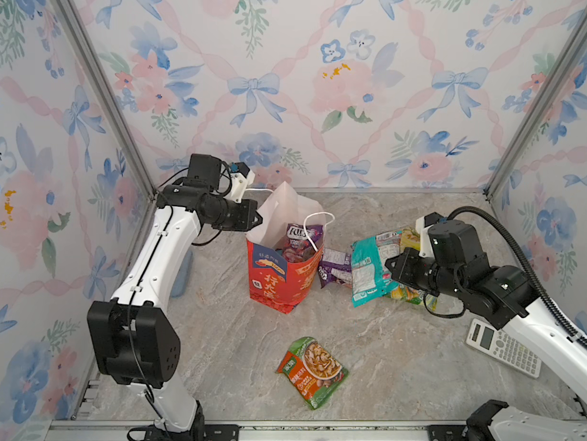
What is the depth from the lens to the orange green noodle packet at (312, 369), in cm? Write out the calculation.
Real size ≈ 11.6 cm
Edges: (294, 386), (329, 352)
Size in the image = √((329 − 294)² + (386 − 352)²) = 49 px
Focal length ≈ 360 px
Distance = focal length × real size / size in the image = 360 × 11.6 / 49 = 85.2 cm
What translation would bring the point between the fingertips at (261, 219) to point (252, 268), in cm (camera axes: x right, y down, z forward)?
-1.8, 11.4, -0.7
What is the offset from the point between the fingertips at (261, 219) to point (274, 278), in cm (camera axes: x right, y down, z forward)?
3.2, 13.8, -0.4
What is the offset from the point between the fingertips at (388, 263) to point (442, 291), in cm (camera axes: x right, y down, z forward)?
5.3, 3.2, -15.3
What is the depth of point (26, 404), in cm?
70.0
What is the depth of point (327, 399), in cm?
81.5
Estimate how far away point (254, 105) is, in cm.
102.7
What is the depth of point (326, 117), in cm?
105.9
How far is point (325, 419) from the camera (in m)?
0.79
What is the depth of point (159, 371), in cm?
47.2
